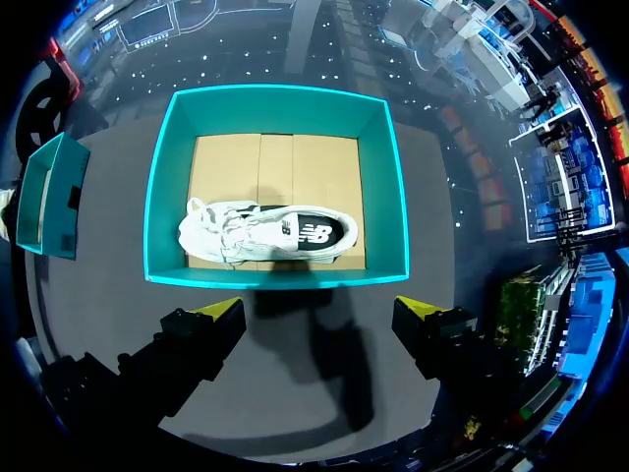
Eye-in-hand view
14 cm wide hole, the white shoe pass or not yes
Compute the depth of the white shoe in camera coordinates. 28 cm
